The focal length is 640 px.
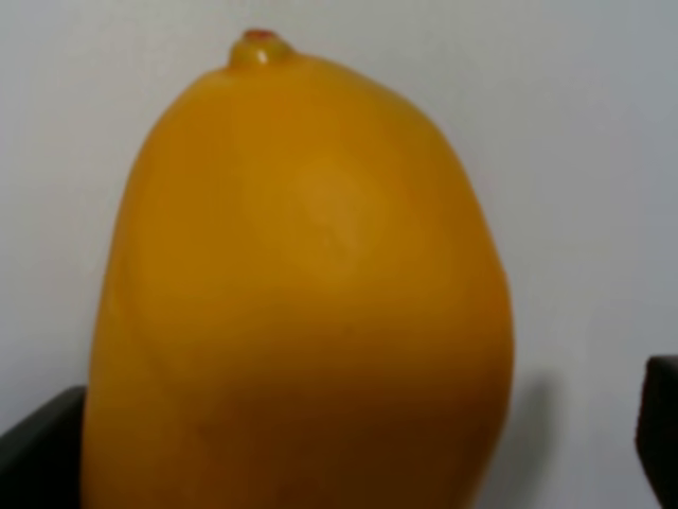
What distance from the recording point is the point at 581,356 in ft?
0.50

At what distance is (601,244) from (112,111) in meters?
0.11

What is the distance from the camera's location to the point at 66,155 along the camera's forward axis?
127 mm

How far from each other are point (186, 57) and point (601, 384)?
0.391 feet

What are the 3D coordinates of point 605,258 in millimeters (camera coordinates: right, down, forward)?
(61, 2, 148)

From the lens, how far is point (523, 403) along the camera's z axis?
154 millimetres

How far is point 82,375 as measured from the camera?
13.8 centimetres

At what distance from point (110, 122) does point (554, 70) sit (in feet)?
0.30

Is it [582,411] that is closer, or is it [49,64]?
[49,64]

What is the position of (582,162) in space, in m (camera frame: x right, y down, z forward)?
(0.053, -0.019, 0.141)

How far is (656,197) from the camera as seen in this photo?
14.5cm

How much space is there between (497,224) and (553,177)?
0.02 meters

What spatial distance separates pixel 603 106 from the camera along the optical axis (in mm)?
139

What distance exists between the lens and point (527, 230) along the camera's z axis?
0.470 ft

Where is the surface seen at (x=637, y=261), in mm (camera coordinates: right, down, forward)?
(68, 2, 149)

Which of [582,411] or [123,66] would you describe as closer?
[123,66]

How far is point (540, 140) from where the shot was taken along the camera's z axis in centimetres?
13.9

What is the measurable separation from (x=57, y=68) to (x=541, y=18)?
0.10 meters

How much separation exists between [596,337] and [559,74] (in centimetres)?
6.1

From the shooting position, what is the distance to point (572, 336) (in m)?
0.15
